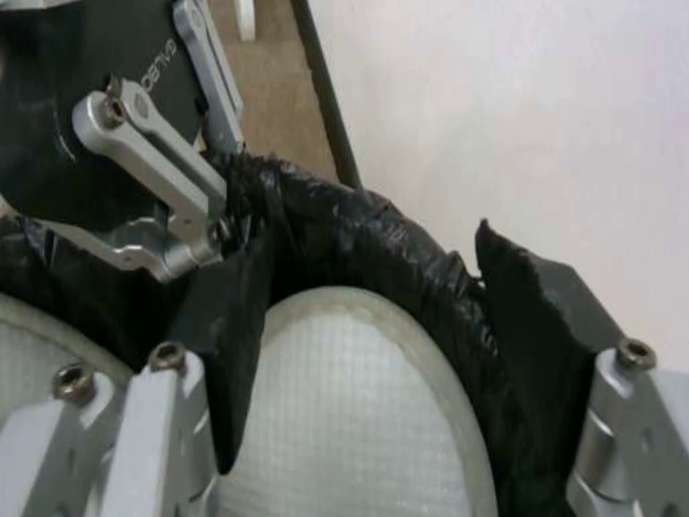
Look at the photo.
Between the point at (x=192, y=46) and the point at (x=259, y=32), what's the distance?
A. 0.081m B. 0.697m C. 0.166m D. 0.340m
B
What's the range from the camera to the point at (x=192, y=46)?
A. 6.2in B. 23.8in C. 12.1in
A
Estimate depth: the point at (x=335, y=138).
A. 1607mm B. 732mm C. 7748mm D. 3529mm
B
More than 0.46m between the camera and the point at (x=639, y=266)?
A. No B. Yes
A
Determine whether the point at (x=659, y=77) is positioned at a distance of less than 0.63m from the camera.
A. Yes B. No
A
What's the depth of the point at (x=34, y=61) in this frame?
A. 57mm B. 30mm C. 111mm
C
